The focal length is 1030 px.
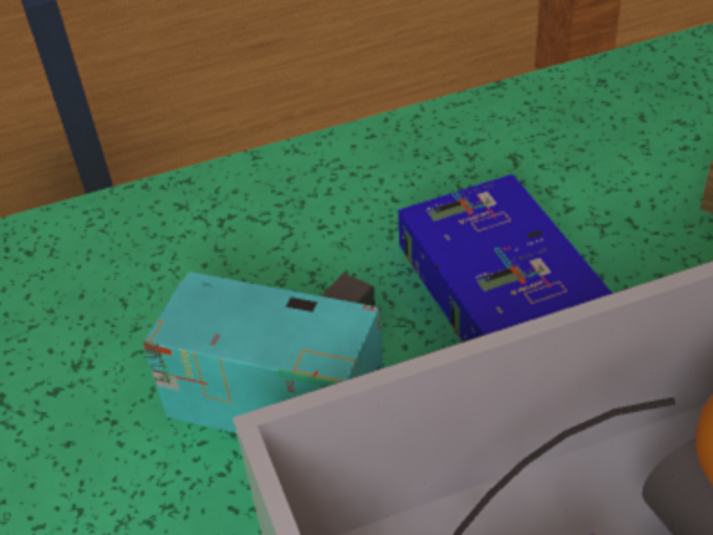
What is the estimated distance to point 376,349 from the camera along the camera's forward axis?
2.050 ft

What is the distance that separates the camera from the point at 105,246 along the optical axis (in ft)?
2.557

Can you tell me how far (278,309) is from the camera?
0.616 m

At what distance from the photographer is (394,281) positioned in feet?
2.399

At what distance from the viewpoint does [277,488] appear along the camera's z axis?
463 millimetres

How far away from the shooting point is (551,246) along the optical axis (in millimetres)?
693

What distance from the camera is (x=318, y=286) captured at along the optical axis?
0.732 m
